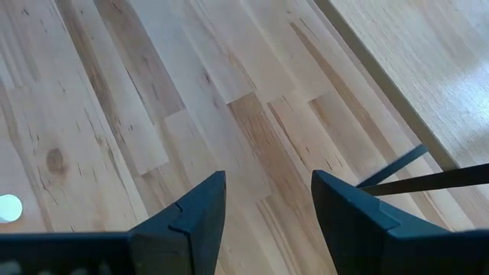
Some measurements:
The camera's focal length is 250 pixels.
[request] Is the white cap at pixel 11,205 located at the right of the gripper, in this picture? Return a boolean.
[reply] false
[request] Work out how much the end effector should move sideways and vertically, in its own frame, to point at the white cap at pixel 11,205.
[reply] left: 0.252 meters, down: 0.093 meters
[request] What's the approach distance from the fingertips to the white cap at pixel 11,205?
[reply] 0.111 meters
